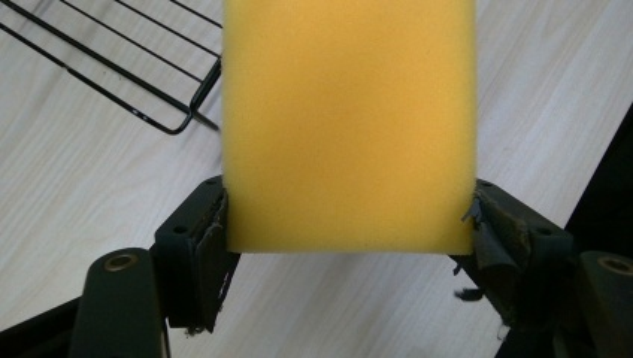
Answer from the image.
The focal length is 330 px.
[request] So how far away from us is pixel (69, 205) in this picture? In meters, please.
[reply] 0.219 meters
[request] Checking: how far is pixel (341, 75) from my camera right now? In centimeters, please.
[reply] 7.6 centimeters
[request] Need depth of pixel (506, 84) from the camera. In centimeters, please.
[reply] 20.9 centimeters
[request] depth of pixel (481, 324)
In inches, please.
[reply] 7.4 inches
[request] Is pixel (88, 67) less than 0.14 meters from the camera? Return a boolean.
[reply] False
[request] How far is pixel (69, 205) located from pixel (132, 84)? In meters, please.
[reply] 0.094 meters
